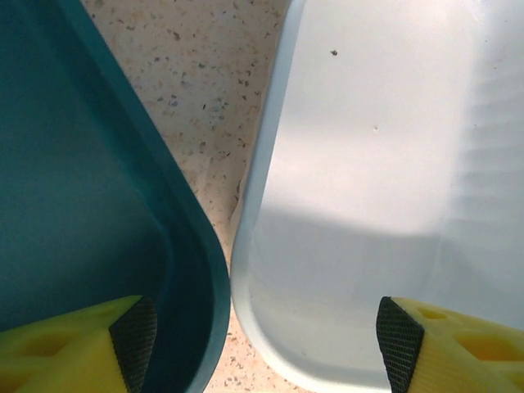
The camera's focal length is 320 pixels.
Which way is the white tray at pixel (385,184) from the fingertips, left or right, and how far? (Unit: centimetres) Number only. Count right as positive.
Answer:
7.2
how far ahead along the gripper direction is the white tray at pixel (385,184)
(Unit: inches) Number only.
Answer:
4.3
